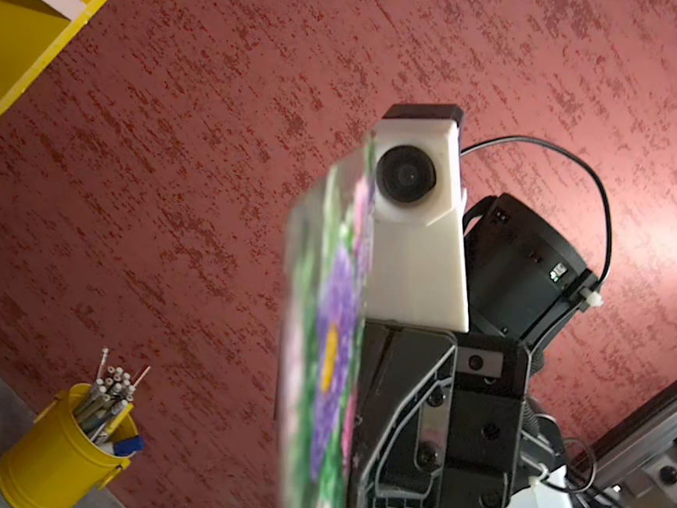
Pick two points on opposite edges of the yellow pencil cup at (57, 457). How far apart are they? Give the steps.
Real size: about 8.9 cm
Opposite edges: (34, 422), (84, 495)
Size in the image = sqrt((84 - 34)^2 + (495 - 422)^2) = 88 px
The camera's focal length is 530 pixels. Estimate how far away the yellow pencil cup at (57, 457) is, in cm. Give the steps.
Distance = focal length * real size / size in the image = 530 * 8.9 / 88 = 53.6 cm
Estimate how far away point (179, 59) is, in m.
0.638
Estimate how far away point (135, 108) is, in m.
0.651
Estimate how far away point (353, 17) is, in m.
0.625
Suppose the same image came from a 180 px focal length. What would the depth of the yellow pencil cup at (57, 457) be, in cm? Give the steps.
Distance = focal length * real size / size in the image = 180 * 8.9 / 88 = 18.2 cm
